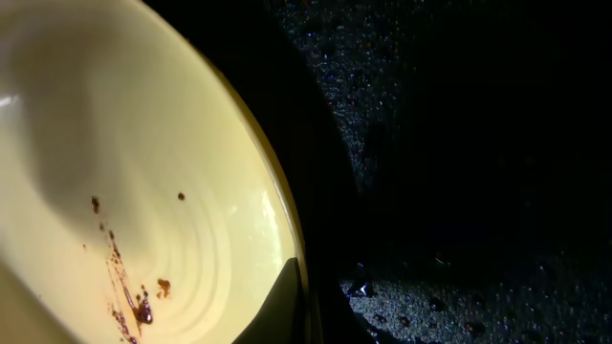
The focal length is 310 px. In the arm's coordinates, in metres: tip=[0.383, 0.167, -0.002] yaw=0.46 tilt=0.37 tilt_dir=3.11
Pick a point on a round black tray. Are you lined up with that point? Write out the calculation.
Round black tray: at (459, 191)
Spot straight below the gripper: (306, 277)
Error right in the picture ≈ 0.041 m
Error up in the picture ≈ 0.032 m
Picture right, in the arm's axes = (cos(yaw), sin(yaw)) = (cos(0.46), sin(0.46)) = (0.896, 0.444)
Picture up, in the arm's axes = (-sin(yaw), cos(yaw)) = (-0.444, 0.896)
Move = error right · picture right + error up · picture up = 0.041 · (0.896, 0.444) + 0.032 · (-0.444, 0.896) = (0.023, 0.047) m
New position = tip + move = (0.383, 0.167) + (0.023, 0.047) = (0.406, 0.214) m
Length of the move = √(0.023² + 0.047²) = 0.052 m
Lined up (within 0.02 m)? 0.052 ≥ 0.02, so no
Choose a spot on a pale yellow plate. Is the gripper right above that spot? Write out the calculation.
Pale yellow plate: at (143, 134)
Spot straight below the gripper: (306, 277)
Error right in the picture ≈ -0.059 m
Error up in the picture ≈ 0.043 m
Picture right, in the arm's axes = (cos(yaw), sin(yaw)) = (cos(0.46), sin(0.46)) = (0.896, 0.444)
Picture up, in the arm's axes = (-sin(yaw), cos(yaw)) = (-0.444, 0.896)
Move = error right · picture right + error up · picture up = -0.059 · (0.896, 0.444) + 0.043 · (-0.444, 0.896) = (-0.072, 0.012) m
New position = tip + move = (0.383, 0.167) + (-0.072, 0.012) = (0.311, 0.179) m
Length of the move = √((-0.072)² + 0.012²) = 0.073 m
Lined up (within 0.02 m)? 0.073 ≥ 0.02, so no
